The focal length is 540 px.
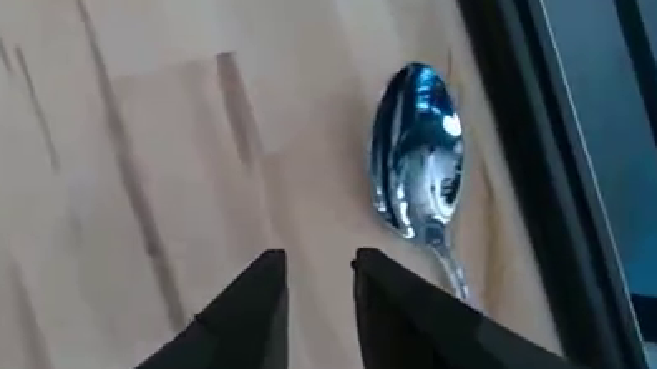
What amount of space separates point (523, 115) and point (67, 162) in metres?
0.18

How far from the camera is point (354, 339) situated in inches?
7.98

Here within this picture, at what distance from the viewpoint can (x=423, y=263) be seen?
21.8cm

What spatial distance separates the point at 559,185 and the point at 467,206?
40mm

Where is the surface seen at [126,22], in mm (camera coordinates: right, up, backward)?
(-70, 56, -179)

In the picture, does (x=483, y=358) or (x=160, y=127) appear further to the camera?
(x=160, y=127)

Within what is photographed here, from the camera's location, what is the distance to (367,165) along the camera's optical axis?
0.21 m

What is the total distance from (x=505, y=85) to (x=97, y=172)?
0.16 meters

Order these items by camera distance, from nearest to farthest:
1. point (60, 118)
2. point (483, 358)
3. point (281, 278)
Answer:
point (483, 358)
point (281, 278)
point (60, 118)

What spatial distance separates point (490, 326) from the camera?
75 mm

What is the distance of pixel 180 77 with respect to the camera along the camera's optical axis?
7.27 inches

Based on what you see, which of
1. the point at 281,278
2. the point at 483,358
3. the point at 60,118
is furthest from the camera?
the point at 60,118

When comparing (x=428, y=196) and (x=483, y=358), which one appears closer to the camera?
(x=483, y=358)

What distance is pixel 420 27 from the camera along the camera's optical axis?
0.22 meters

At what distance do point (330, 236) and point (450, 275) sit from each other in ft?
0.18

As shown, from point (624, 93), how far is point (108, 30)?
144.9 centimetres

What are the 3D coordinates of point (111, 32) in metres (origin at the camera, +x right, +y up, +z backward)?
(-0.075, 0.052, -0.177)

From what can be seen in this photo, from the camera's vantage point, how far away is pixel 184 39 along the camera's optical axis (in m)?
0.19

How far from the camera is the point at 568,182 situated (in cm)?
23.4

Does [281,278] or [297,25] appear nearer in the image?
[281,278]

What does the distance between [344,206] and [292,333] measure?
5.0 centimetres

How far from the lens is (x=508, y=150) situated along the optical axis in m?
0.23

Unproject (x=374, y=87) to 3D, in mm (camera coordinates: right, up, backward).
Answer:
(17, 38, -214)
